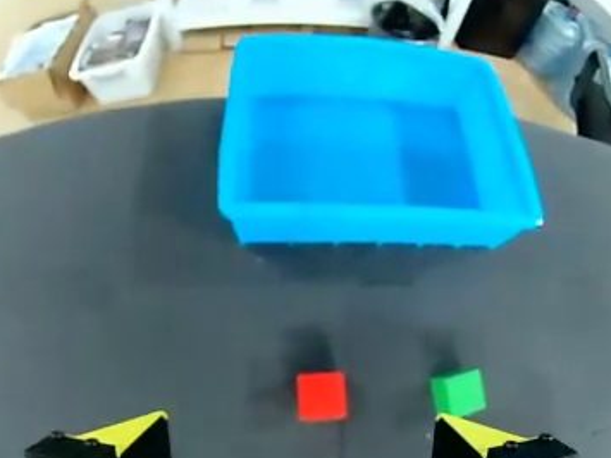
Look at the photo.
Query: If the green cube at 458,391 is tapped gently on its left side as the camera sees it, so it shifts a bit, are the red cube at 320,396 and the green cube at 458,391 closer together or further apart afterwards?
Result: further apart
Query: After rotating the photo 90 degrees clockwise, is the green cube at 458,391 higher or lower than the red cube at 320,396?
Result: lower
